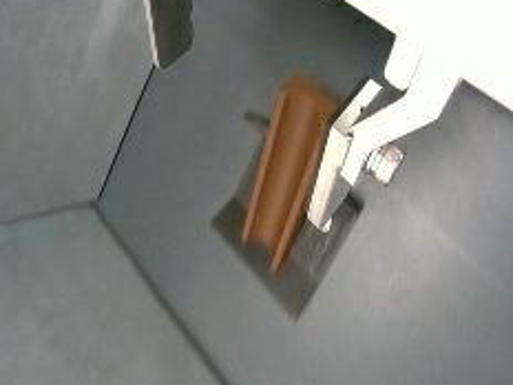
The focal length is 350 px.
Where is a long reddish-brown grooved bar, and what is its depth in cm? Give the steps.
Location: (284, 171)
Opposite edges: (262, 246), (312, 83)
Size in pixels = √((312 - 262)² + (246 - 83)²) = 170 px
Real size ≈ 15.5 cm
Depth = focal length · real size / size in pixels = 350 · 15.5 / 170 = 31.9 cm
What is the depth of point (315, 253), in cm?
36.3
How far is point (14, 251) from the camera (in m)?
0.473
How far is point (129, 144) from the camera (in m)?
0.483
